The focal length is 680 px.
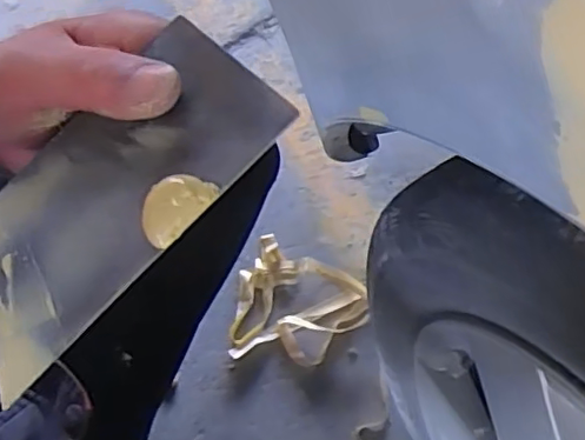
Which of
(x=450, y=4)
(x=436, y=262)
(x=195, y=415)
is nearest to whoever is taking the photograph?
(x=450, y=4)

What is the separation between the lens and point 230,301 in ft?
2.737

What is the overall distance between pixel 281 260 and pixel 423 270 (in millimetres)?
386

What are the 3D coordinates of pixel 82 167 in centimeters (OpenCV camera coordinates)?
(-7.5, -1.9, 24.3)

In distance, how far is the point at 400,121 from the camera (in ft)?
1.027

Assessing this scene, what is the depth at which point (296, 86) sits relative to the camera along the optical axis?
92.3 centimetres

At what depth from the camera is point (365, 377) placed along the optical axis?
816mm

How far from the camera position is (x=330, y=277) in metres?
0.850

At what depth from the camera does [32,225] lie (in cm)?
24.2

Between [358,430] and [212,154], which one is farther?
[358,430]

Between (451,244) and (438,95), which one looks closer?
(438,95)

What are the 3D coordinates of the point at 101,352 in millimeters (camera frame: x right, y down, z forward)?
(-146, 101, 518)

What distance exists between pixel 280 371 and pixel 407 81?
579 millimetres

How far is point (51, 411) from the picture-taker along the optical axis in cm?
45.9

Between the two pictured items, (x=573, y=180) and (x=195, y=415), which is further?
(x=195, y=415)

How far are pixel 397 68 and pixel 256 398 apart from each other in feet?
1.925

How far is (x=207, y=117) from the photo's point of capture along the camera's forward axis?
0.757 feet

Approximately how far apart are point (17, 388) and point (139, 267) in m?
0.055

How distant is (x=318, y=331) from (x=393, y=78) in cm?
55.8

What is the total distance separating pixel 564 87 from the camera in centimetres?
20.3

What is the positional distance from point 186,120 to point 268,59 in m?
0.729

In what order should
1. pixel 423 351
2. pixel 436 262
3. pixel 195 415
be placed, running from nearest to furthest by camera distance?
1. pixel 436 262
2. pixel 423 351
3. pixel 195 415

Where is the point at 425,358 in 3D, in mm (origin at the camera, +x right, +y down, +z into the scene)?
(112, 117, 579)
